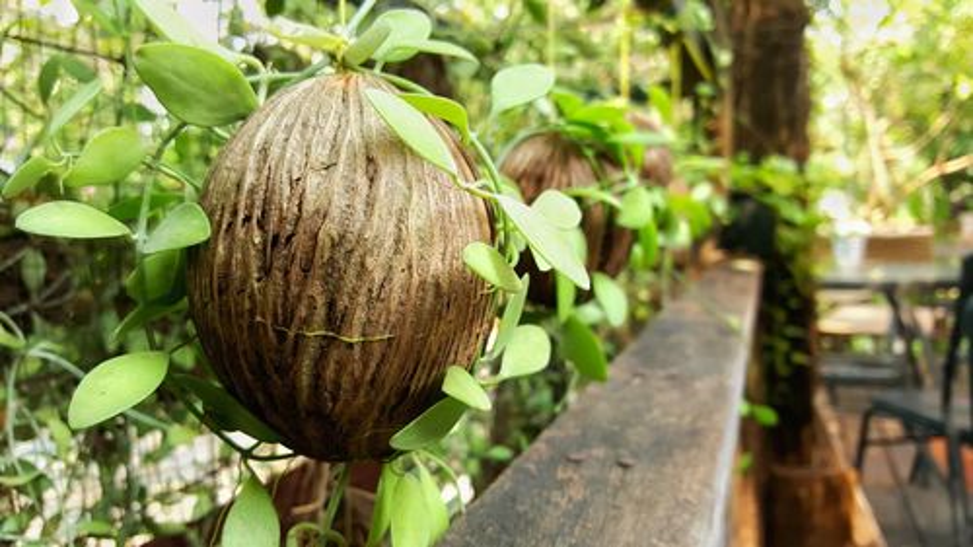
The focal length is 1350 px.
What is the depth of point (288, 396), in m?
0.691
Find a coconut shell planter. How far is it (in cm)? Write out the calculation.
Pixel: (337, 269)
Edge pixels: (318, 78), (353, 456)
Span in the image = sqrt((353 - 318)**2 + (456 - 78)**2) = 380 px
Actual span ~ 19.4 cm
Depth = focal length * actual span / span in the image = 1350 * 19.4 / 380 = 68.9 cm
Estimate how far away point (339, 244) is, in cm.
68.3
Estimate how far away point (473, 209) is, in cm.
70.2
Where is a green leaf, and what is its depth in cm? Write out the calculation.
Pixel: (195, 84)
Edge pixels: (135, 53), (252, 109)
Span in the image = sqrt((252 - 135)**2 + (109 - 53)**2) = 130 px
Actual span ~ 6.6 cm
Depth = focal length * actual span / span in the image = 1350 * 6.6 / 130 = 68.5 cm
